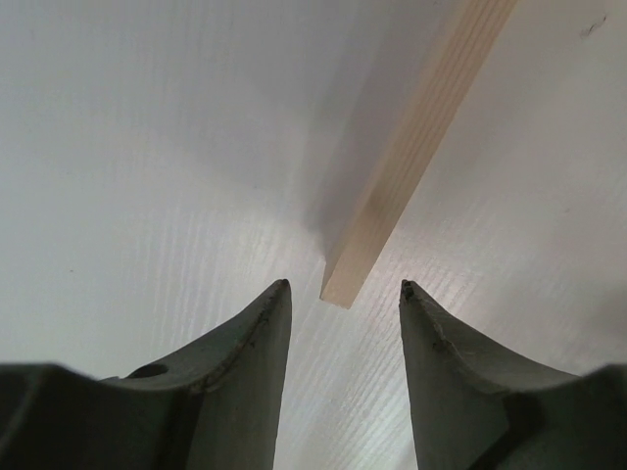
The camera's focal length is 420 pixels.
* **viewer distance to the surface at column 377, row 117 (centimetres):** 13.8
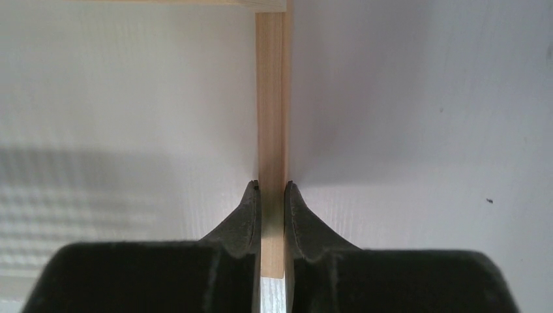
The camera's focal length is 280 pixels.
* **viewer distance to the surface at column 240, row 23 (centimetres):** 12.5
